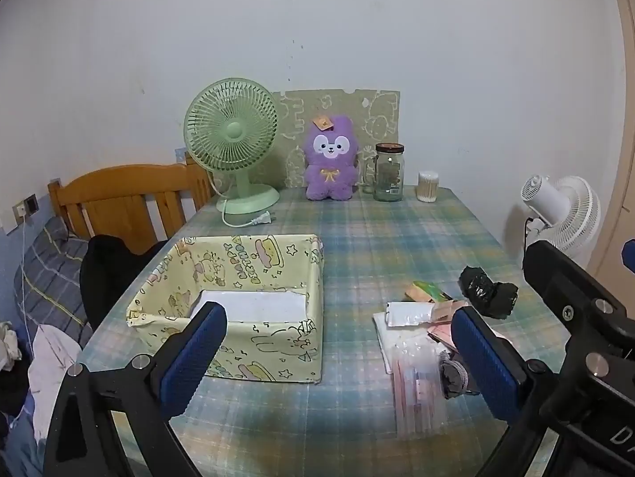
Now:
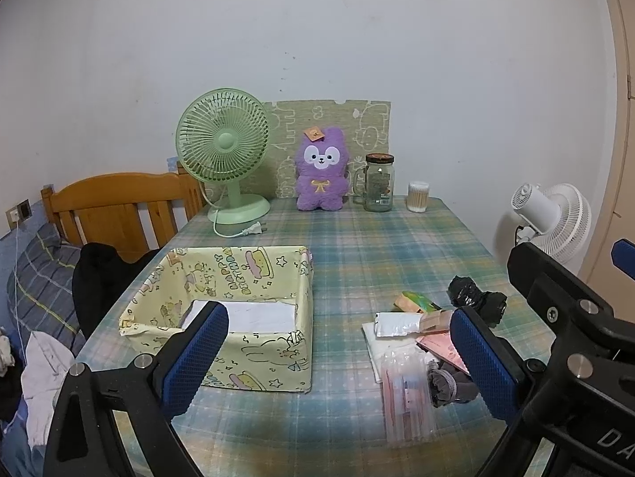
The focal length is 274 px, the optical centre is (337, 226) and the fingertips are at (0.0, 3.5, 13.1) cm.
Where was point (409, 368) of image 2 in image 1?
[420, 359]
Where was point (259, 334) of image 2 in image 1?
[269, 323]
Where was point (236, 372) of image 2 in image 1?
[245, 362]
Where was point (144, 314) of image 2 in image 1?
[152, 305]
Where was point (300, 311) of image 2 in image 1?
[312, 300]
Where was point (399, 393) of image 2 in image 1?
[410, 384]
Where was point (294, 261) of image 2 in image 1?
[304, 250]
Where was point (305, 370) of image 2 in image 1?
[316, 361]
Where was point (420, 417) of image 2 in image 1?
[431, 409]
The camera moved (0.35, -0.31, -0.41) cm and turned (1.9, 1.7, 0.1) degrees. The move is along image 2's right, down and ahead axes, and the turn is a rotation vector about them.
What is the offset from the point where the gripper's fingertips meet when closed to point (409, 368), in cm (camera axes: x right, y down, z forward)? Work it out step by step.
Same point in image 1: (420, 359)
Lens distortion: too large to triangulate
Estimated depth ~ 24.7 cm
Right of the camera ~ 7.4 cm
Down from the camera ~ 14.6 cm
Offset = (right, down, depth) - fingertips = (7.4, 14.6, 24.7) - (0.0, 3.5, 13.1) = (7.4, 11.1, 11.6) cm
Between the fingers? no
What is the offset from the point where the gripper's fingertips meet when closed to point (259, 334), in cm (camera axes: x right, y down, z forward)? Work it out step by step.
Same point in image 1: (269, 323)
Lens distortion: small
Corrected for the turn = (269, 323) rotated by (-1.9, -1.7, -0.1) degrees = (260, 334)
Shift in x = 260 - 259 = 1 px, too small to triangulate
Estimated depth ~ 21.0 cm
Right of the camera ~ -6.6 cm
Down from the camera ~ 9.1 cm
Offset = (right, down, depth) - fingertips = (-6.6, 9.1, 21.0) - (0.0, 3.5, 13.1) = (-6.6, 5.6, 7.9) cm
Between the fingers? no
